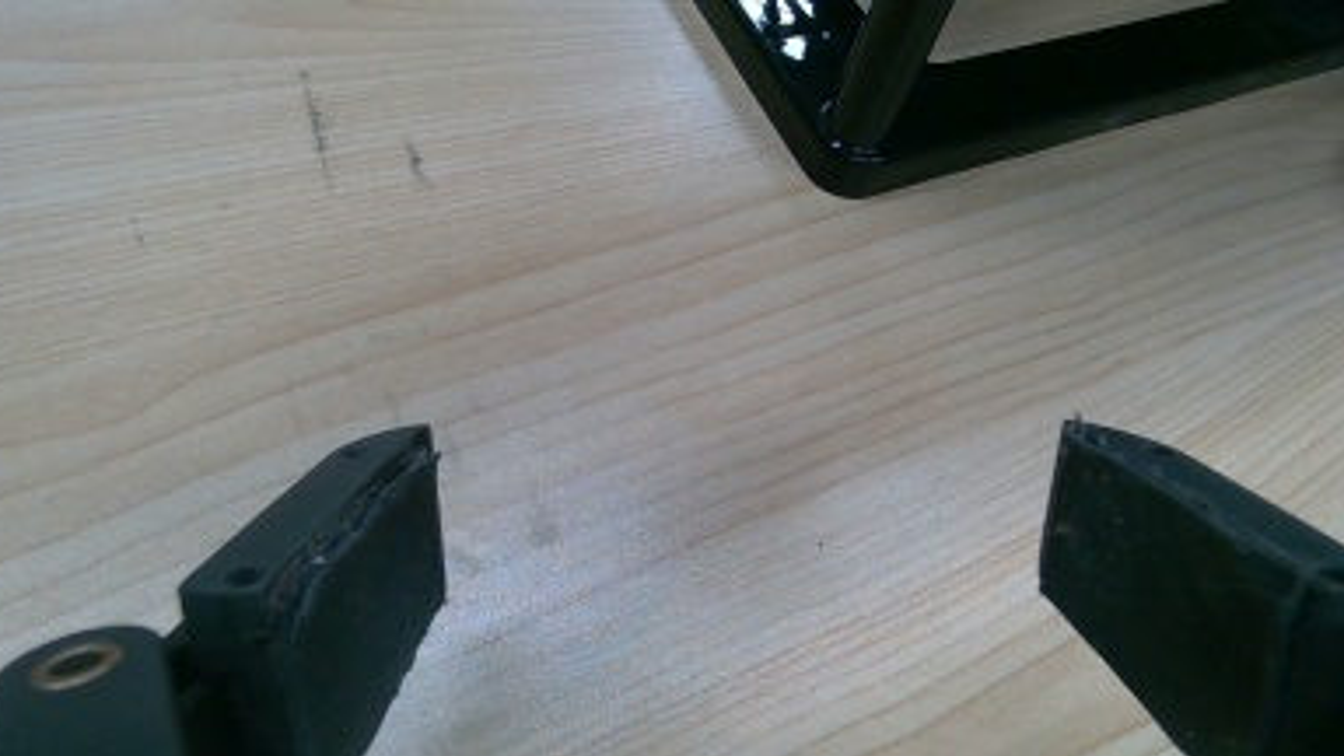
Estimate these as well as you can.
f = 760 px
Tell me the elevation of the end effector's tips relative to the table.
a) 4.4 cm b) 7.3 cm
a)
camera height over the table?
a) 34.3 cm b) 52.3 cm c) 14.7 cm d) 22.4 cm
c)
